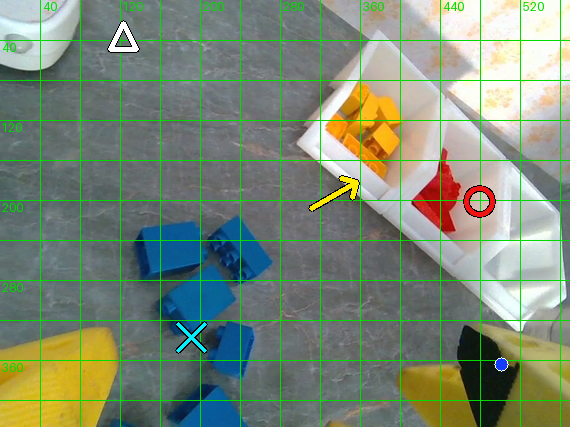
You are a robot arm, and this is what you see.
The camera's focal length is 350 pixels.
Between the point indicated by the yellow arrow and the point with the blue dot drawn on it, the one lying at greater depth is the point indicated by the yellow arrow.
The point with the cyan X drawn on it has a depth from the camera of 26 centimetres.
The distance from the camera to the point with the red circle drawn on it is 44 centimetres.
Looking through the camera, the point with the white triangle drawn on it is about 32 centimetres away.
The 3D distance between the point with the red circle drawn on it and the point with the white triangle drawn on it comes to 44 centimetres.
